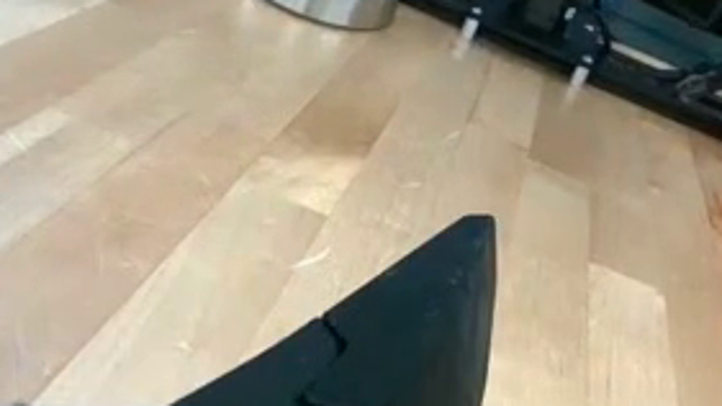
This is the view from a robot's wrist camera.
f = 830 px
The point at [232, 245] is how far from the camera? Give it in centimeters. 39.1
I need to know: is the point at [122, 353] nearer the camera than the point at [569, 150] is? yes
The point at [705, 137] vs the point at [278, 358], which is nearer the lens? point at [278, 358]
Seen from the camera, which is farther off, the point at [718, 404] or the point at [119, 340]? point at [718, 404]
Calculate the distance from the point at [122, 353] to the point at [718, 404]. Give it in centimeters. 26.9
